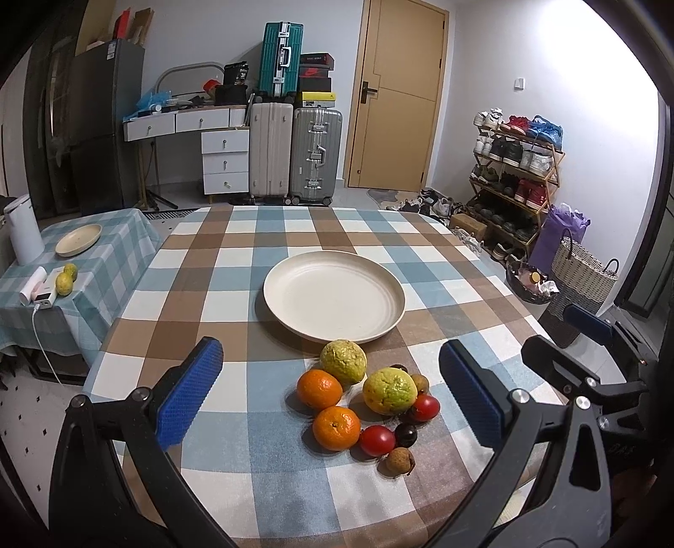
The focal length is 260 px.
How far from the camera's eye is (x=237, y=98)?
5.312ft

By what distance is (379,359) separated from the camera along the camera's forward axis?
336mm

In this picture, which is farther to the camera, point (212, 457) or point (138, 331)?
point (138, 331)

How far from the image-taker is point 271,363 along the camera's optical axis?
12.21 inches

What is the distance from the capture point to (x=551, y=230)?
1204mm

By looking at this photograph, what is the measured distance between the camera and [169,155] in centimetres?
206.2

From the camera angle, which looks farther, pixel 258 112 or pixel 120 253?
pixel 258 112

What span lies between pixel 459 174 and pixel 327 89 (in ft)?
5.891

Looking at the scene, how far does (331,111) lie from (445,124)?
1.777 metres

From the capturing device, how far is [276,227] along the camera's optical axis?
2.108 feet

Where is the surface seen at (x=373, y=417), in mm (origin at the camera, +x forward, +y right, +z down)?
(260, 50, 177)

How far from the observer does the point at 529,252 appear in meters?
1.510

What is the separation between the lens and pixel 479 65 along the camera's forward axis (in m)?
1.877

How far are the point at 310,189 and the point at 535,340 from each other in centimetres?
226.9

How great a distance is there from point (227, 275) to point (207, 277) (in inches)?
1.48

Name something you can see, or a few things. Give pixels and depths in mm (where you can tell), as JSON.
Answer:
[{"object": "bench", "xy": [236, 484]}, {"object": "empty plate", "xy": [294, 269], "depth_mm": 469}]

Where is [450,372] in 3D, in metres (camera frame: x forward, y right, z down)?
(0.097, 0.052, 0.046)

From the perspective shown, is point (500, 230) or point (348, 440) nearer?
point (348, 440)
